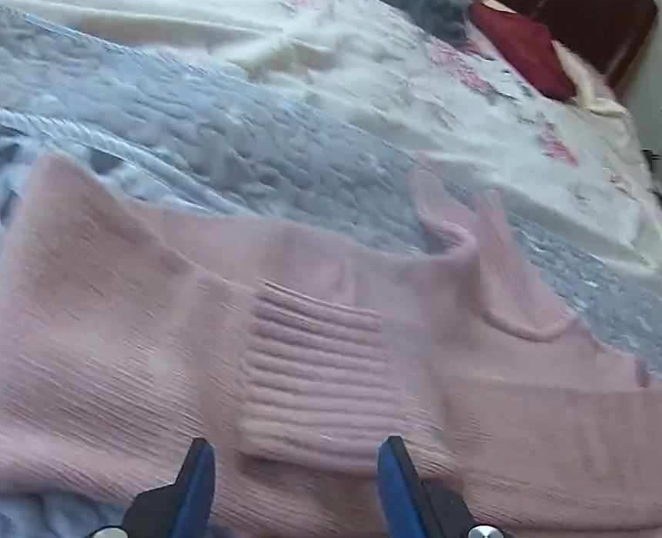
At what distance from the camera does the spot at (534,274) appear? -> about 42.8 cm
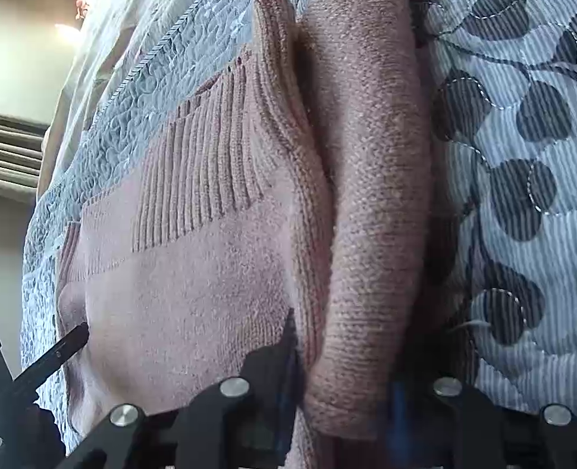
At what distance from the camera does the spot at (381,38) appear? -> about 9.7 cm
